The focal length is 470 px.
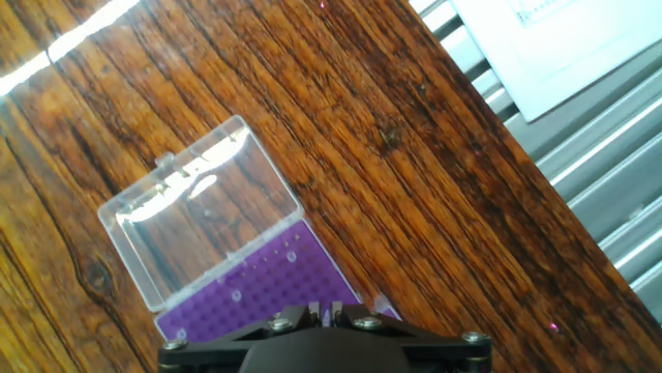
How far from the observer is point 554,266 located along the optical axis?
35.7 cm

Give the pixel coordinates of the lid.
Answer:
(202, 224)

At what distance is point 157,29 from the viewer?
0.36 meters

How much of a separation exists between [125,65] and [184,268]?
0.16 m

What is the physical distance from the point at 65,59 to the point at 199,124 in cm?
11.6

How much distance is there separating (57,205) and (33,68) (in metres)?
0.11

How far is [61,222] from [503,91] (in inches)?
13.99

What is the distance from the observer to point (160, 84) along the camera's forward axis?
364mm

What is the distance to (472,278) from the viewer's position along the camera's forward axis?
35.7cm

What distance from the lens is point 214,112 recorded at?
0.36 m

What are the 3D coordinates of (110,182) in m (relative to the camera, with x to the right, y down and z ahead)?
(-0.173, 0.000, 0.363)

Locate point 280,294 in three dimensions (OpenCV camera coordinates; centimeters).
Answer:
(-3.6, 7.5, 31.4)

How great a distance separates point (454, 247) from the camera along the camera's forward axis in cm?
35.8

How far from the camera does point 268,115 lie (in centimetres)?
36.3

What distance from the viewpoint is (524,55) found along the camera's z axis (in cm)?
36.1
